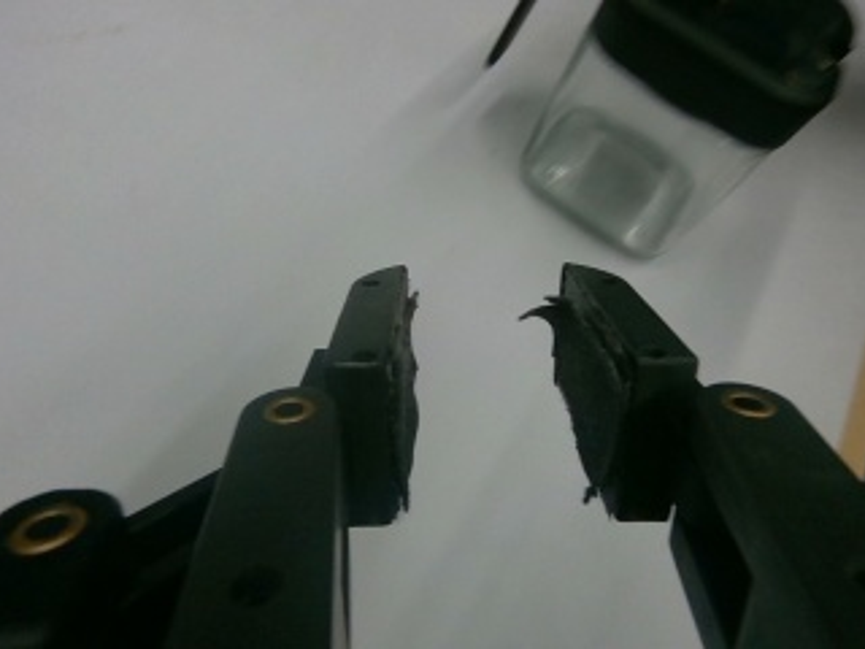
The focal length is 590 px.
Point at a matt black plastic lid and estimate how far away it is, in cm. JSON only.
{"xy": [736, 58], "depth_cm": 16.2}
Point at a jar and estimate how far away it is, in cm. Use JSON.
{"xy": [698, 77], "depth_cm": 16.7}
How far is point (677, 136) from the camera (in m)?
0.19
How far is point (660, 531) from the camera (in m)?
0.19
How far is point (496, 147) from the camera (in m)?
0.25
